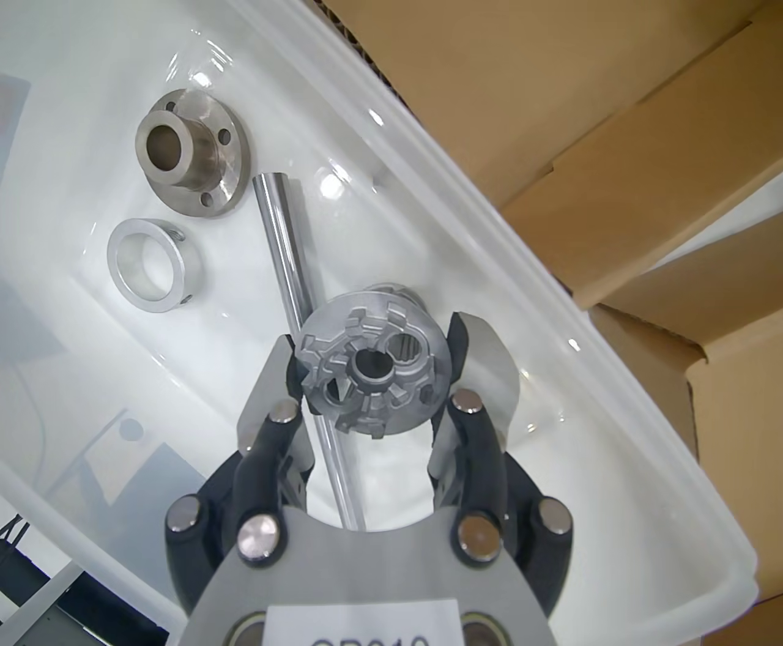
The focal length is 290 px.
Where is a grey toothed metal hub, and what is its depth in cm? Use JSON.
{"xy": [367, 344], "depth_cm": 10.8}
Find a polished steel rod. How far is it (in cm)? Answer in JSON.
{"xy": [286, 243], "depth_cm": 14.4}
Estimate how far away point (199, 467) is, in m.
0.211
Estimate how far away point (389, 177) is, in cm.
13.6
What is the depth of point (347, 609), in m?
0.046
